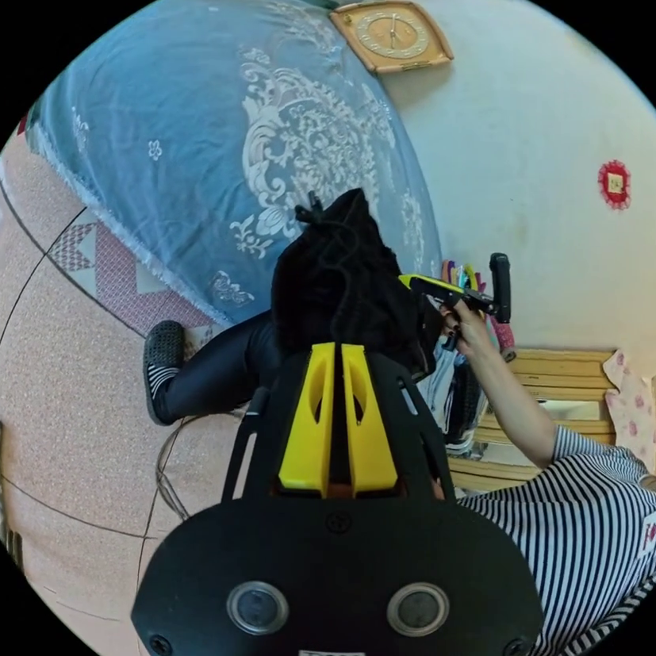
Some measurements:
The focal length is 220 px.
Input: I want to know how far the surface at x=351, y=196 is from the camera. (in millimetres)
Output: around 338 mm
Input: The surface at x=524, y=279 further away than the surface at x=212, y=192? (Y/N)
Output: Y
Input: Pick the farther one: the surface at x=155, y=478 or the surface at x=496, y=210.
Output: the surface at x=496, y=210
